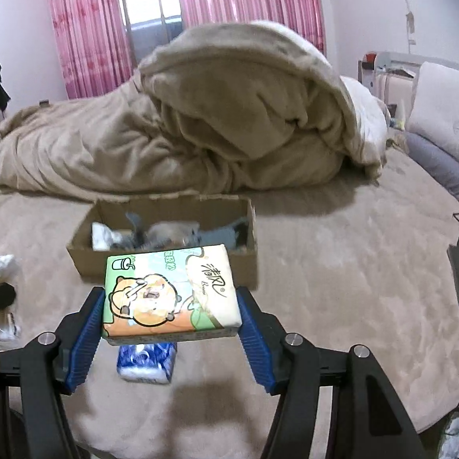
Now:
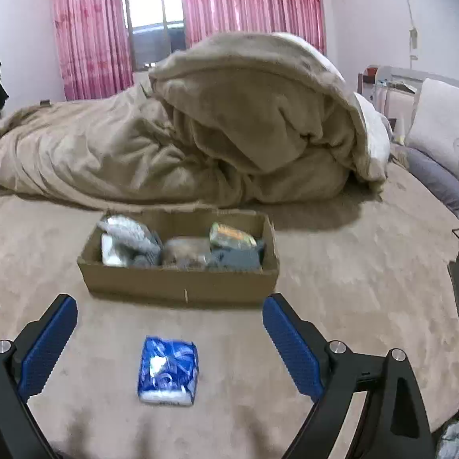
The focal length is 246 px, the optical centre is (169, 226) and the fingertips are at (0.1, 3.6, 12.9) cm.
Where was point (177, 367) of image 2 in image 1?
[154, 345]
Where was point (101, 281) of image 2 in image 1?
[89, 265]
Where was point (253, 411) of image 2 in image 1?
[229, 391]
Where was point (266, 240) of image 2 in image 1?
[247, 222]
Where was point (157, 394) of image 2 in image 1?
[135, 371]
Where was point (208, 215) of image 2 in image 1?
[192, 201]
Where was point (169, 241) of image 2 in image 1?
[153, 226]
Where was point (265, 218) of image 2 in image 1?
[248, 202]
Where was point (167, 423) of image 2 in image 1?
[145, 400]
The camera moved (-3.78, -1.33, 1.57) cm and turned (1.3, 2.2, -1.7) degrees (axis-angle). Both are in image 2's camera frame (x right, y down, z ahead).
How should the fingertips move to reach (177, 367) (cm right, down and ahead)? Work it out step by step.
In image 1: (154, 345)
Lens distortion: too large to triangulate
Depth by eye ≈ 22.4 cm
Right of the camera ≈ 0.8 cm
Down from the camera ≈ 14.5 cm
Offset = (right, down, depth) - fingertips = (0.8, 14.5, 22.4) - (0.1, 3.6, 12.9) = (0.7, 10.9, 9.5) cm
Between the fingers? no
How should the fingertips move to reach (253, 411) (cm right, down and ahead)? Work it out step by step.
In image 1: (229, 391)
Lens distortion: too large to triangulate
Depth by eye ≈ 18.6 cm
Right of the camera ≈ 8.5 cm
Down from the camera ≈ 18.7 cm
Offset = (right, down, depth) - fingertips = (8.5, 18.7, 18.6) - (0.1, 3.6, 12.9) = (8.4, 15.1, 5.7) cm
Between the fingers? no
